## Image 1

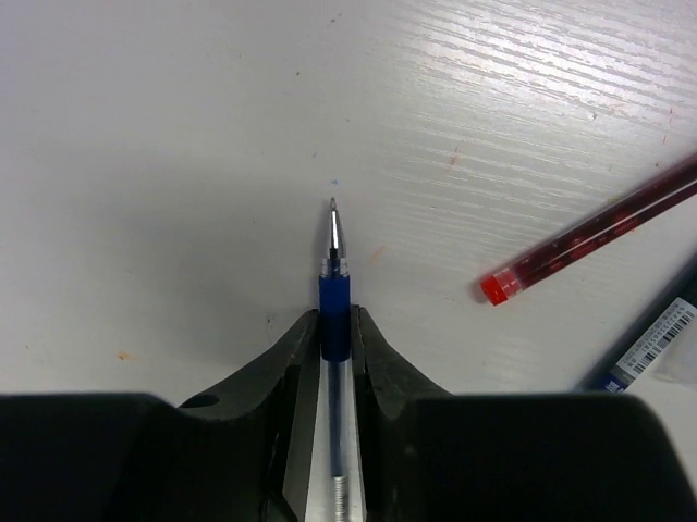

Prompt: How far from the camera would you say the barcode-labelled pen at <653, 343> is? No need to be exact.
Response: 14 cm.

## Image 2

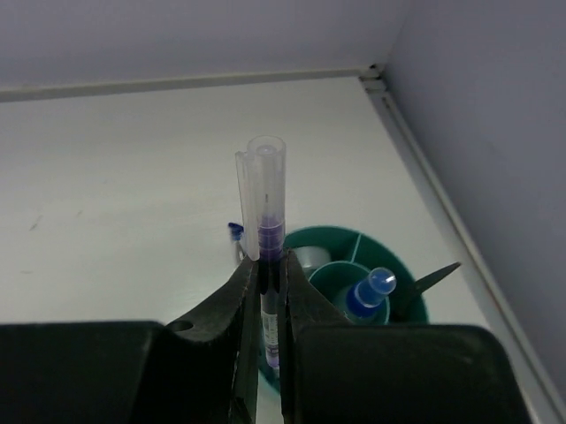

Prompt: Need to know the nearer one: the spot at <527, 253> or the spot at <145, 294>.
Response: The spot at <145, 294>.

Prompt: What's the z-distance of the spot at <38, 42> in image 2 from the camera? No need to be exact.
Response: 42 cm.

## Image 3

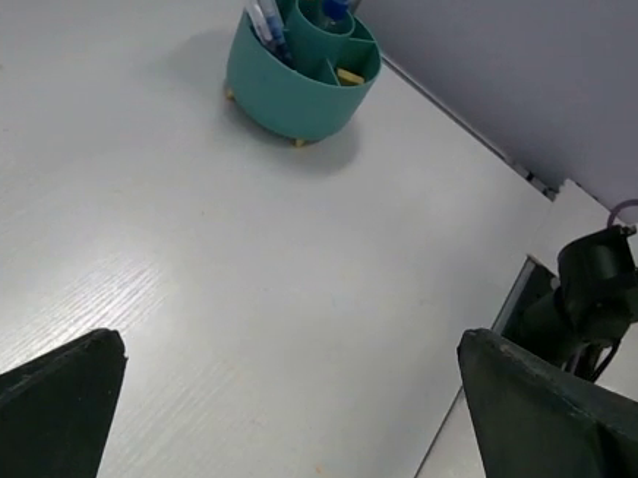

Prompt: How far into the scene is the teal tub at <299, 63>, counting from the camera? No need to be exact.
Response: 57 cm.

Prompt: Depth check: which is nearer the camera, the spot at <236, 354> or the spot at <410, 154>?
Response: The spot at <236, 354>.

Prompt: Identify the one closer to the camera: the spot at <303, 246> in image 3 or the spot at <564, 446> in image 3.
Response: The spot at <564, 446> in image 3.

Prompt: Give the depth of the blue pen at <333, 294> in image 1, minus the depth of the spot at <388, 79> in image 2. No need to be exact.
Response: -46 cm.

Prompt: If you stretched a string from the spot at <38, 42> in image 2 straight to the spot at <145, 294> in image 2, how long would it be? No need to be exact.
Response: 34 cm.

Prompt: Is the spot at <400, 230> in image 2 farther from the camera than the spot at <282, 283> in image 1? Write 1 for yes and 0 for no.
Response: 1

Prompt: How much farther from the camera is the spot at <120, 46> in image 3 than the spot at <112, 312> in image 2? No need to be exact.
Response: 27 cm.

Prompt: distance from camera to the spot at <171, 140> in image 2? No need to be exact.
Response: 45 cm.

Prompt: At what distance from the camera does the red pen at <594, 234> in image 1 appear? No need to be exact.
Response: 14 cm.

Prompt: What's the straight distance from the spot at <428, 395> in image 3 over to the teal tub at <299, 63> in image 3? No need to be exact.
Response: 34 cm.

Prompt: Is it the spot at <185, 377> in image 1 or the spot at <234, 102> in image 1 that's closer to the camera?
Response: The spot at <234, 102> in image 1.

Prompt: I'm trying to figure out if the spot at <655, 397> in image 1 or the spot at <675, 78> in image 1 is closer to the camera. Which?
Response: The spot at <675, 78> in image 1.

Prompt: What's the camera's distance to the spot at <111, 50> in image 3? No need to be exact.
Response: 59 cm.

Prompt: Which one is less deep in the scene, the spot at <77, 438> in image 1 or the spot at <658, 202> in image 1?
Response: The spot at <77, 438> in image 1.

